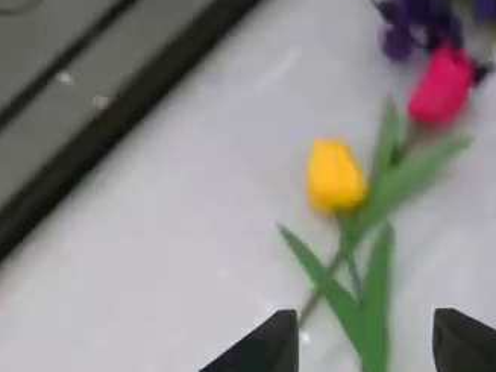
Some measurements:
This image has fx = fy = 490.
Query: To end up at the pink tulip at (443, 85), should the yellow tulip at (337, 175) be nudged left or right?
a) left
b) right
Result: b
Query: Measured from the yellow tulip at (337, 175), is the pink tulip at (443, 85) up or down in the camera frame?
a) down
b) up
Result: b
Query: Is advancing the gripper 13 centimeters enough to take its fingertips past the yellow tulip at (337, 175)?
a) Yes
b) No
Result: b
